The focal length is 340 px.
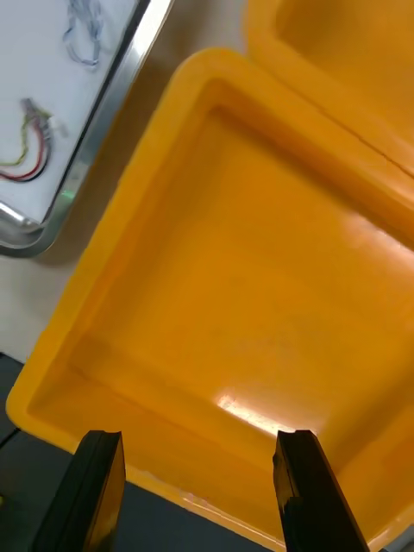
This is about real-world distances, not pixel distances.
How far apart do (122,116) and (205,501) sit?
1.048ft

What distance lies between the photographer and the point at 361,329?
300mm

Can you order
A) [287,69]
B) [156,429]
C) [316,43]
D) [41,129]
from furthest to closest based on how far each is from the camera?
1. [156,429]
2. [41,129]
3. [316,43]
4. [287,69]

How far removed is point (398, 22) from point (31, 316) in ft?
1.198

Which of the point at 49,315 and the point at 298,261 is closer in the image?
the point at 298,261

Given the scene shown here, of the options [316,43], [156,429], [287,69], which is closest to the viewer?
[287,69]

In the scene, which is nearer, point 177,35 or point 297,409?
point 177,35

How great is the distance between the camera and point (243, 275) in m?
0.287

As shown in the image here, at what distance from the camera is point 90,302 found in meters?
0.266

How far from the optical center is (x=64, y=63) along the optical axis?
0.238 metres

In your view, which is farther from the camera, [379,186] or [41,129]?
[41,129]

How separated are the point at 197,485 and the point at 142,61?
0.333m

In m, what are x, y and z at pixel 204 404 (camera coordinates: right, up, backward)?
(0.005, -0.125, -0.332)

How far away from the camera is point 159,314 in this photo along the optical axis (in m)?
0.302

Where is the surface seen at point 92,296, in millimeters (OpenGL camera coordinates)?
(-79, -15, -251)

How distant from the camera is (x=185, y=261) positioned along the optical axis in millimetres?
285

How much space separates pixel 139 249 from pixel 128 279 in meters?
0.028

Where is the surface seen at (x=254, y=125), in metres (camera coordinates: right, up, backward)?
(0.038, 0.106, -0.238)

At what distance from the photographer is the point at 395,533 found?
290 mm

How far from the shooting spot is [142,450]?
29.7 centimetres

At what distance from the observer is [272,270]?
0.285 m

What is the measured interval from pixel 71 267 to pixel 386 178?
0.810ft

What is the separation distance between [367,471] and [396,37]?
14.61 inches
